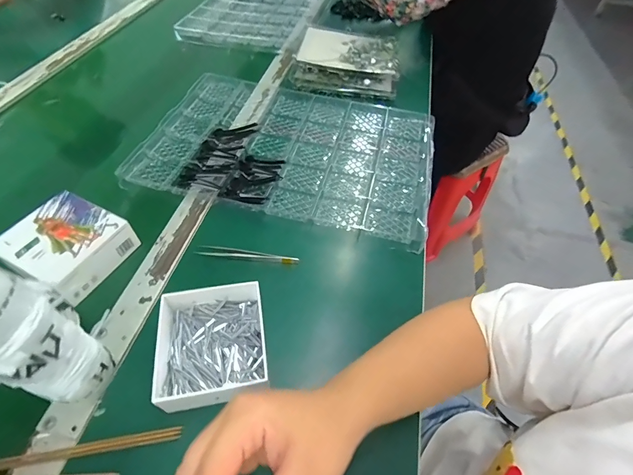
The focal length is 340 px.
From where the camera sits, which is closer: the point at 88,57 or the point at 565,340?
the point at 565,340

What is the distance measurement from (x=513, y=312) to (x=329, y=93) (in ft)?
1.667

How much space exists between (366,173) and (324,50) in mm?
340

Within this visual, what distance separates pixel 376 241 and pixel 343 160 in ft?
0.548

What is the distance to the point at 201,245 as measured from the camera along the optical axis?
16.88 inches

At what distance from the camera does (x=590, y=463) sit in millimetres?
200

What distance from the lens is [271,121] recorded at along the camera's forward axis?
1.963 feet

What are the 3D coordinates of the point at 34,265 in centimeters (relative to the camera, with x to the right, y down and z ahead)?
(-30.1, 2.9, 36.3)

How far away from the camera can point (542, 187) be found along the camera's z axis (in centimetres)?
156.9

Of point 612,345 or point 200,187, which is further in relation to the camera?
point 200,187

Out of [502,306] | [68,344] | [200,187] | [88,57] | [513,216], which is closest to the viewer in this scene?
[68,344]

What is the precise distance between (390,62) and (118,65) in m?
0.837

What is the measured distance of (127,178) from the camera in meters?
0.481

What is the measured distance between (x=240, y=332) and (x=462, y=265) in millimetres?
1155

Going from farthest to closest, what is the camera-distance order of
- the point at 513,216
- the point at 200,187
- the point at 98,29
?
the point at 513,216, the point at 98,29, the point at 200,187

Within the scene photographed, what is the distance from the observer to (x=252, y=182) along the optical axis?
49.6 centimetres

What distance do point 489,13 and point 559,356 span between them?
942mm

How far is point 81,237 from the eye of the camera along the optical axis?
0.386 metres

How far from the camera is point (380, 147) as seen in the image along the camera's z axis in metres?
0.565

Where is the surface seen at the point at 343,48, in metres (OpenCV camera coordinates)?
(0.055, -0.390, 0.702)

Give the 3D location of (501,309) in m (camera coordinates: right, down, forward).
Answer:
(0.167, 0.065, 0.307)

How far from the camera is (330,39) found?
735 mm
